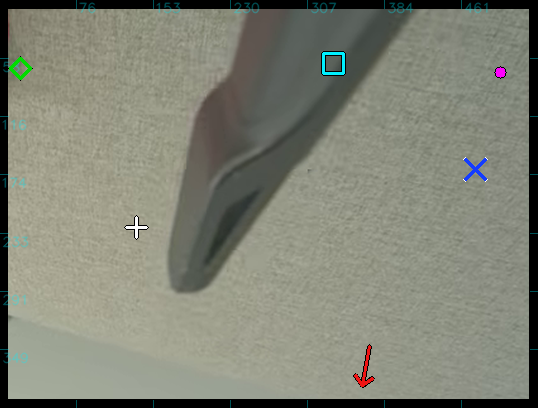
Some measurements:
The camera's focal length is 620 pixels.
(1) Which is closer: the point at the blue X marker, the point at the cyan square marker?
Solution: the point at the cyan square marker
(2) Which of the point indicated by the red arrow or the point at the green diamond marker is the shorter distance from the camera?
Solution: the point at the green diamond marker
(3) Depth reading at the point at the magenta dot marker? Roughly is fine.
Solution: 0.24 meters
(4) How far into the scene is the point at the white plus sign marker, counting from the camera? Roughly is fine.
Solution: 0.32 meters
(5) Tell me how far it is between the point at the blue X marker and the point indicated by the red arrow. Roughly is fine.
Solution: 0.20 meters
